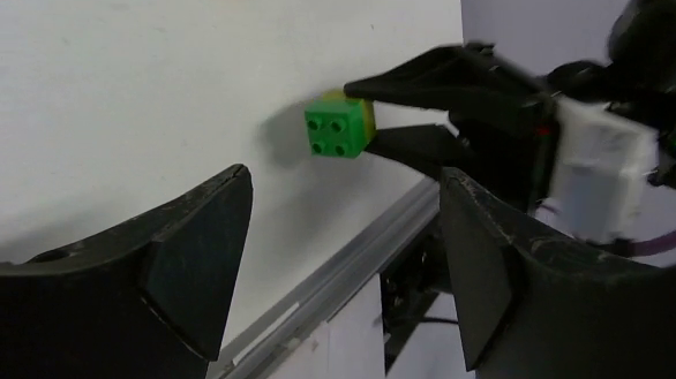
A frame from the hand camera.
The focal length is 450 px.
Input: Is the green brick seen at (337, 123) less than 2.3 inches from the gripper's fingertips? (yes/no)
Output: no
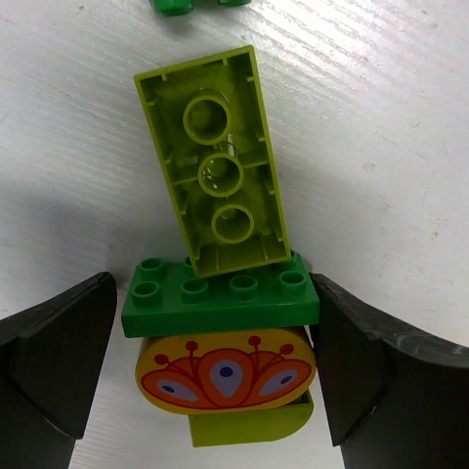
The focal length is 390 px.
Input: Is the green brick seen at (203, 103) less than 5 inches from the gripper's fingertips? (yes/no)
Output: yes
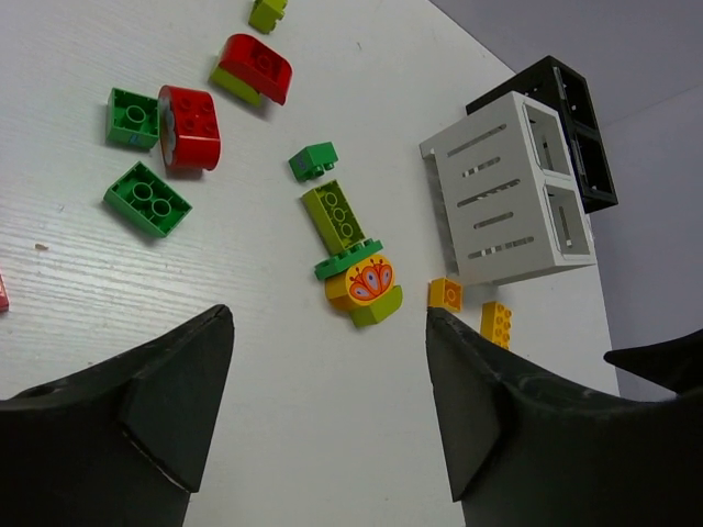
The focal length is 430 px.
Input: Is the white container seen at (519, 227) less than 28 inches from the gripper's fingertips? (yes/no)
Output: yes
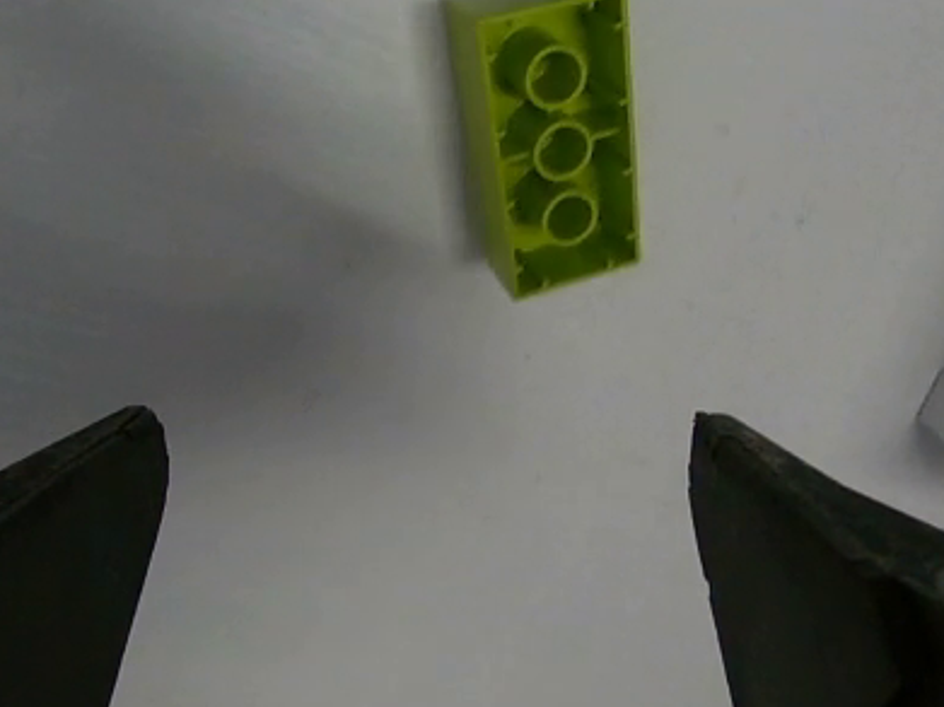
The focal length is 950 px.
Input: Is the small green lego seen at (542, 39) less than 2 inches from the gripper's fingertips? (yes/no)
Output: no
